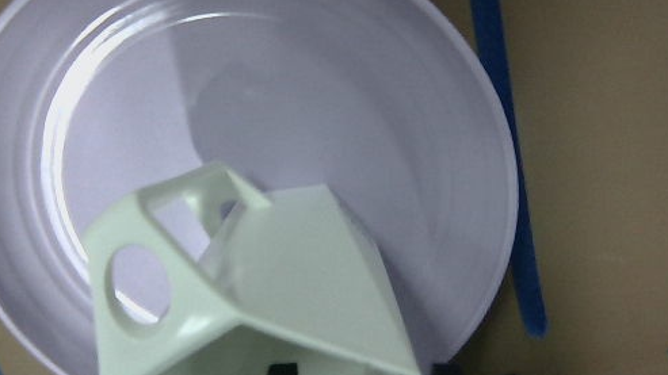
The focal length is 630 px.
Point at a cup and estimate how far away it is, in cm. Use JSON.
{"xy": [252, 302], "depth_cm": 14.5}
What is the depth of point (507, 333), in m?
0.267
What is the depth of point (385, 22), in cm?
20.6
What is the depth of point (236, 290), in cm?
14.9
